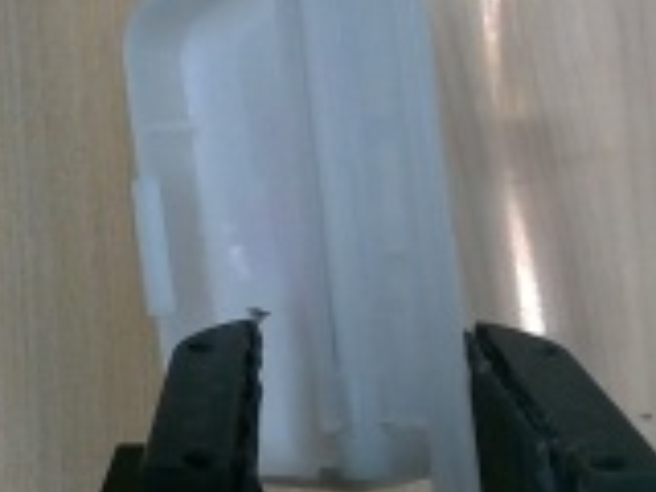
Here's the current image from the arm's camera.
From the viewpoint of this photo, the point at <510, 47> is seven inches away.
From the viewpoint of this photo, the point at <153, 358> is seven inches away.
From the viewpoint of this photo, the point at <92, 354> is seven inches away.
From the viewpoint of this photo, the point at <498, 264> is seven inches away.
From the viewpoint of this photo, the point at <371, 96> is three inches away.
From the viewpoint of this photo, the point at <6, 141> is seven inches away.
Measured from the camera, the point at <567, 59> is seven inches away.
